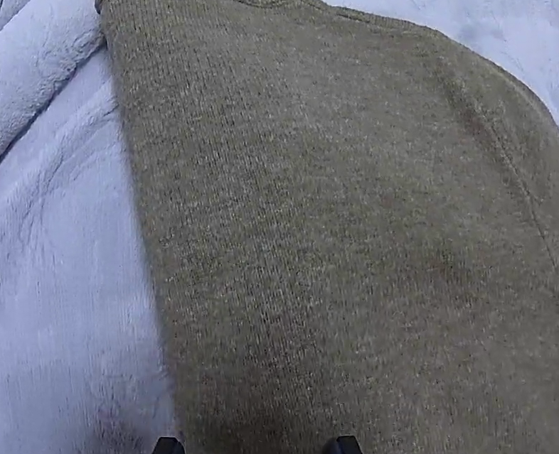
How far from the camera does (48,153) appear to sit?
0.533 ft

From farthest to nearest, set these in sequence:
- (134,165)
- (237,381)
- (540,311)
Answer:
(540,311), (134,165), (237,381)

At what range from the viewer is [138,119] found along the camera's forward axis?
0.142m

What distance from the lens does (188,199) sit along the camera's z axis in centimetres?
13.2

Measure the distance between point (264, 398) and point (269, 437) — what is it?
12 millimetres

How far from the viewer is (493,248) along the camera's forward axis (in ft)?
0.536

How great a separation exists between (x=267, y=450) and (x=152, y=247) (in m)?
0.071

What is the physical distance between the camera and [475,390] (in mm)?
141

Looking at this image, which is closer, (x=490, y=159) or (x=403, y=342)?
(x=403, y=342)

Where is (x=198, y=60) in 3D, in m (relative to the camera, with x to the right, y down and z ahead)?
(-0.027, -0.060, 0.146)

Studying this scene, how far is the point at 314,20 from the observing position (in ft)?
0.641

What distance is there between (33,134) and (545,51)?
368 mm

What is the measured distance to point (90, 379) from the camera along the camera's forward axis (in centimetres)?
14.0

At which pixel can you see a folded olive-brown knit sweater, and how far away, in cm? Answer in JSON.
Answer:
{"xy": [360, 249], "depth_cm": 13.7}

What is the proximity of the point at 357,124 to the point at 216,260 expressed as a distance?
0.074 m

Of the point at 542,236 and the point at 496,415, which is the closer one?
the point at 496,415

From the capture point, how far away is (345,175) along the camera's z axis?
144 millimetres

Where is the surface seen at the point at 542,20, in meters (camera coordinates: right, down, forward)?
(0.234, -0.204, 0.318)
